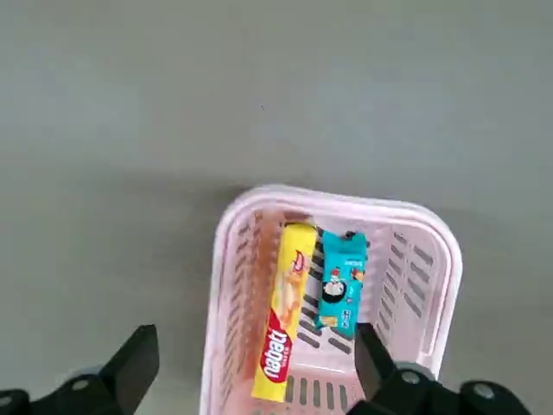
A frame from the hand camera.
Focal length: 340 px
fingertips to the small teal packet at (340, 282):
25.0 cm
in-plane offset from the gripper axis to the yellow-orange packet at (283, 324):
right: 1.4 cm, down: 8.4 cm
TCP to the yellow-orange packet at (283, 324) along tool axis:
17.6 cm
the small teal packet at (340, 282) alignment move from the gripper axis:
right: 8.1 cm, down: 5.8 cm
